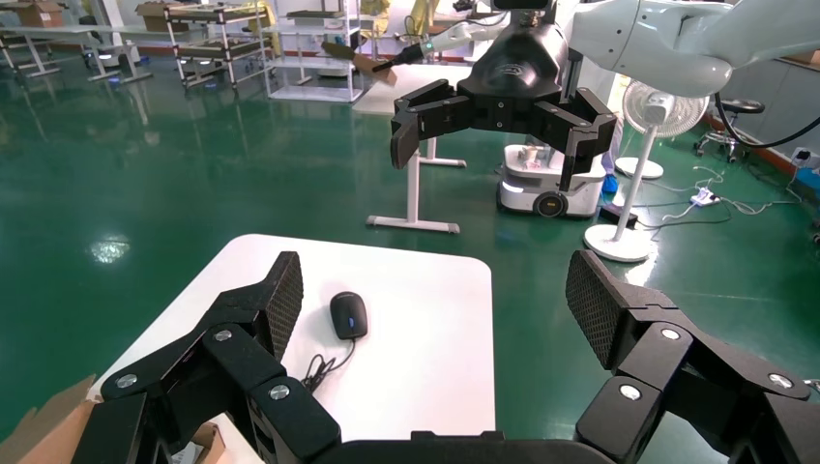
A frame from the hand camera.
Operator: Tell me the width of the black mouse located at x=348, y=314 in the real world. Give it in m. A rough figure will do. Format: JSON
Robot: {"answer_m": 0.05}
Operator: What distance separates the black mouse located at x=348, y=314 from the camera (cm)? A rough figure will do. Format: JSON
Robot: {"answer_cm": 64}
